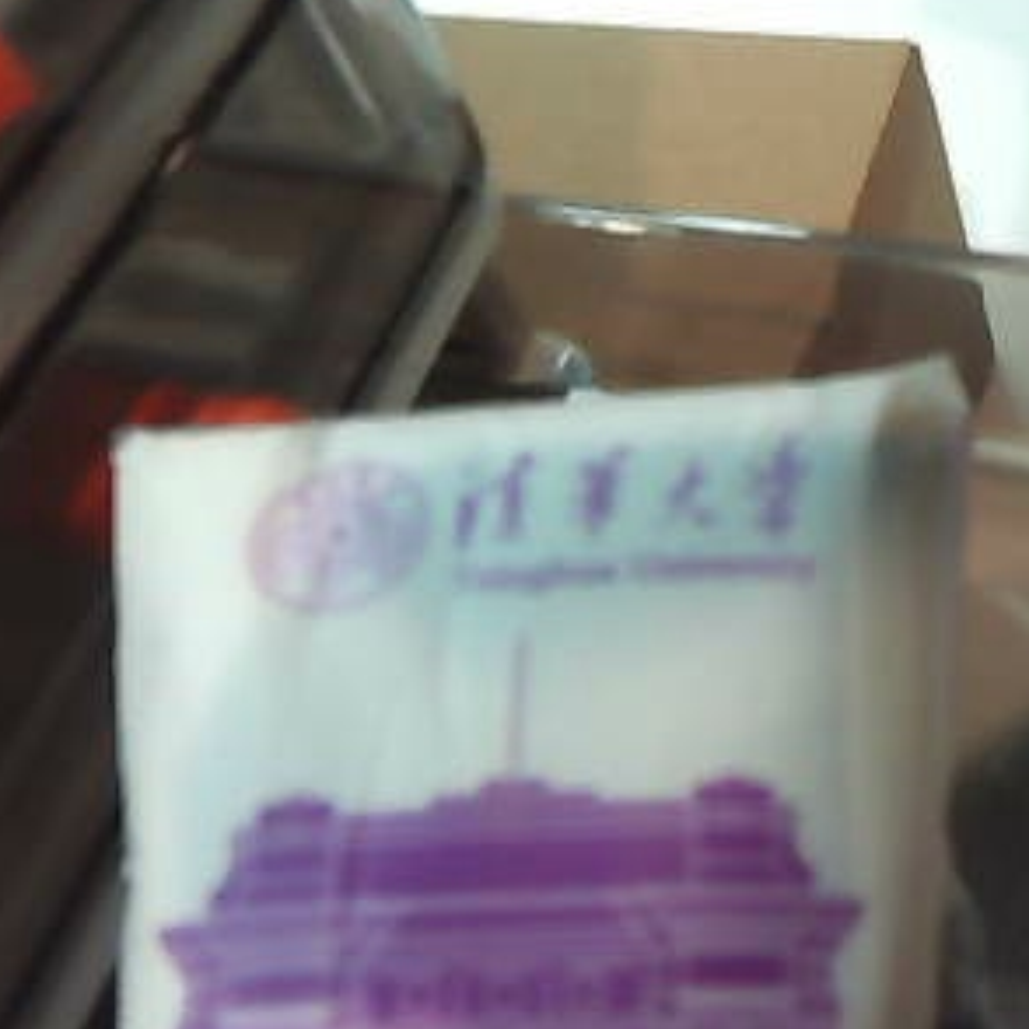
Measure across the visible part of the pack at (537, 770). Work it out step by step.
Real size ≈ 4.4 cm
Edge pixels: (127, 770), (943, 770)
Size in pixels = 943 − 127 = 816 px
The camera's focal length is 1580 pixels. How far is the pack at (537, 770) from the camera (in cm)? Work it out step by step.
Distance from the camera = focal length × real size ÷ size in pixels = 1580 × 4.4 ÷ 816 = 8.5 cm
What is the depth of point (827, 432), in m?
0.09
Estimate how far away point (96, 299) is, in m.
0.14
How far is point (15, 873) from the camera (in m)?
0.14
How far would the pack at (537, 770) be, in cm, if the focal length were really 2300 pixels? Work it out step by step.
Distance from the camera = focal length × real size ÷ size in pixels = 2300 × 4.4 ÷ 816 = 12.4 cm
